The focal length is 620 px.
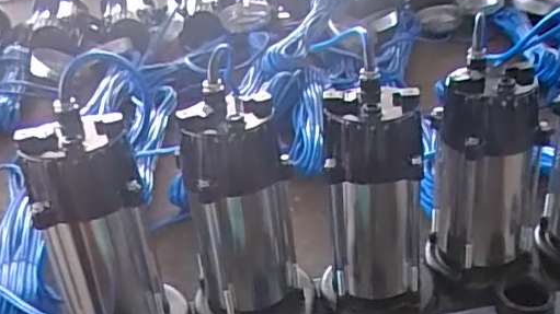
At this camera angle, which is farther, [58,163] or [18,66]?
[18,66]

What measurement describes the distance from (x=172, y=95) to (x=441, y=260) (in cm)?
54.7

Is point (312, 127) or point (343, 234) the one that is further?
point (312, 127)

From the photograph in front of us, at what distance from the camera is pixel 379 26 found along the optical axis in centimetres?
122.6

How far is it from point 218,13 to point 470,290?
2.735 feet

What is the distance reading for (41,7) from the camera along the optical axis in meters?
1.446

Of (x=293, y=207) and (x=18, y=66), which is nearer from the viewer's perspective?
(x=293, y=207)

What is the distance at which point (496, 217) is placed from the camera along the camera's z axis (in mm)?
601

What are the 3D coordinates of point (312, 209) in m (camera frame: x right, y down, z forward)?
(0.043, 0.069, 0.816)

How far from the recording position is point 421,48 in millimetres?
1189

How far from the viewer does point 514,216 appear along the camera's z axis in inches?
24.36

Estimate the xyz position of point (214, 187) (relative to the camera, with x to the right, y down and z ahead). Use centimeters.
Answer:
(-5.4, 2.6, 52.5)

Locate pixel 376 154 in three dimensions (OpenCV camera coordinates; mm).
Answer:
(84, -2, 541)

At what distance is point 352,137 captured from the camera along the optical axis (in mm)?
534

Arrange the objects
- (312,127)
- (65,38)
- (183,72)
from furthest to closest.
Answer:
(65,38) → (183,72) → (312,127)

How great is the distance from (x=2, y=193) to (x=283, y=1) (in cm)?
78.2

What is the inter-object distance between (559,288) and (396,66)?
1.959 feet

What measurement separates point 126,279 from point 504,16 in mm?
969

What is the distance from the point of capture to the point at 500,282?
616mm

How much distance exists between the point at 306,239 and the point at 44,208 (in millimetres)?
334

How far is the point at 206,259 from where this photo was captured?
657 millimetres

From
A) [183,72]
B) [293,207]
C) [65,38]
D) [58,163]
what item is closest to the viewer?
[58,163]

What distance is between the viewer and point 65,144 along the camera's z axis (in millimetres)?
525
